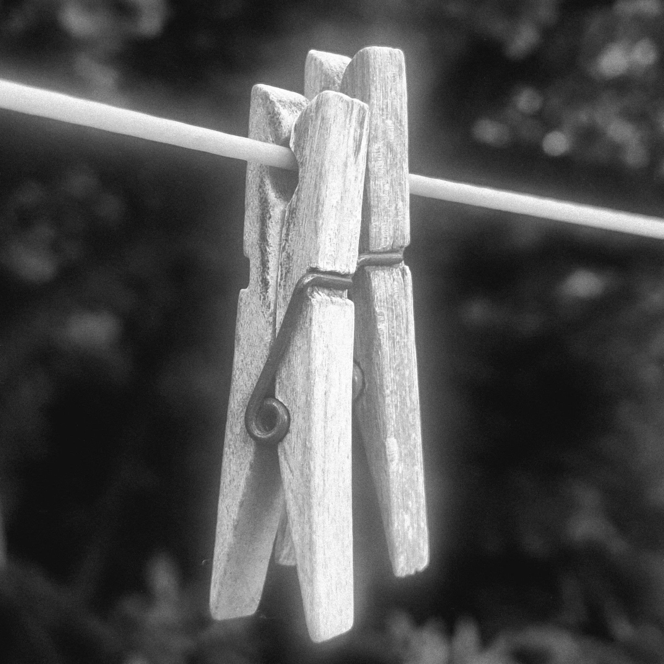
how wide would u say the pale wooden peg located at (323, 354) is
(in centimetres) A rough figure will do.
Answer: ~1 centimetre
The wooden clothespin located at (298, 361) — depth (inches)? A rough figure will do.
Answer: ~7 inches
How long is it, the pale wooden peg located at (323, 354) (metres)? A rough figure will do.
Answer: ~0.07 metres
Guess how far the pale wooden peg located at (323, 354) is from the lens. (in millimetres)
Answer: ~171 millimetres
